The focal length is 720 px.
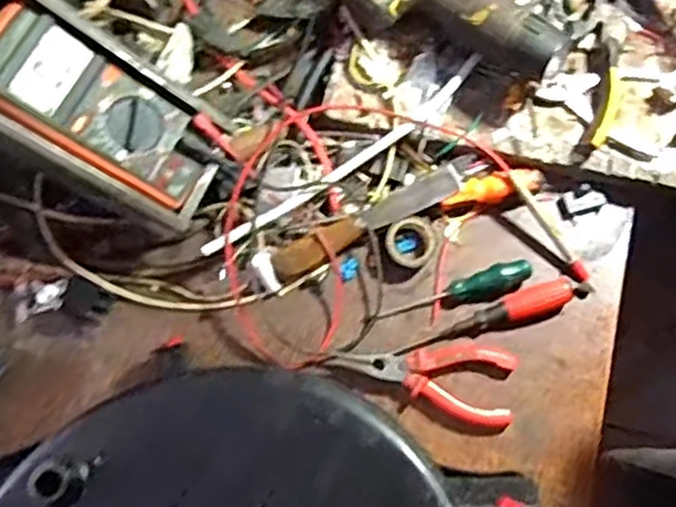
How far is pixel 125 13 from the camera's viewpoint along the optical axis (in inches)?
25.00

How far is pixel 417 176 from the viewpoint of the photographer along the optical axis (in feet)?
2.018

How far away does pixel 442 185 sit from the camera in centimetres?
58.6

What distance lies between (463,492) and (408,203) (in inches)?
9.04

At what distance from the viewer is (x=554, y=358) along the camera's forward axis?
57.2 cm

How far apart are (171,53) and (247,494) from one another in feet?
1.208

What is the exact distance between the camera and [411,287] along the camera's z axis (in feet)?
1.952

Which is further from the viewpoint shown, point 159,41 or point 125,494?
point 159,41

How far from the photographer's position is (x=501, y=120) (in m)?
0.598

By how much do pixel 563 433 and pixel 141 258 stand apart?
366 mm

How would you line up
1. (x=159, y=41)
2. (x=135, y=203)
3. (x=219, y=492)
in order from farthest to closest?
(x=159, y=41) > (x=135, y=203) > (x=219, y=492)

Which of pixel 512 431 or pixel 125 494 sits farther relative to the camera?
pixel 512 431

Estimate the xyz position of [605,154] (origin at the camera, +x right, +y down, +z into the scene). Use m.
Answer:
(0.223, -0.082, 0.577)

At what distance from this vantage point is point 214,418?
1.574 ft

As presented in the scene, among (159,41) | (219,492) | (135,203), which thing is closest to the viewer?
(219,492)

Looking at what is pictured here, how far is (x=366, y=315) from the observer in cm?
59.3

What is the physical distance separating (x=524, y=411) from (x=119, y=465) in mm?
296

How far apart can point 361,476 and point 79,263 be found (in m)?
0.291

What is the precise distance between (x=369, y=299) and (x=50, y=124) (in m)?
0.274

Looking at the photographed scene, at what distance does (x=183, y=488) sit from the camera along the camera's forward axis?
47.6cm

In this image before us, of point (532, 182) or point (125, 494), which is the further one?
point (532, 182)

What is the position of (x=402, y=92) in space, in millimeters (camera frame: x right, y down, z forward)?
(55, -138, 604)

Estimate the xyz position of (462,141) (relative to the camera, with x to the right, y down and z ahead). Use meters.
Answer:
(0.104, -0.094, 0.588)
